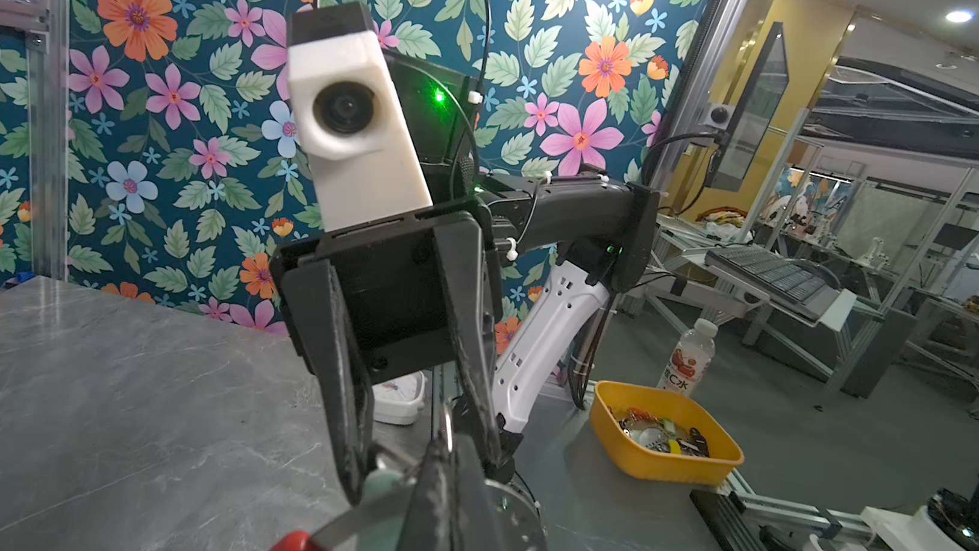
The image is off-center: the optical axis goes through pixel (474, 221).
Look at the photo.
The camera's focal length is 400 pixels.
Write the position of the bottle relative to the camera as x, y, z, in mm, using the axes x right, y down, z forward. (495, 247, 838)
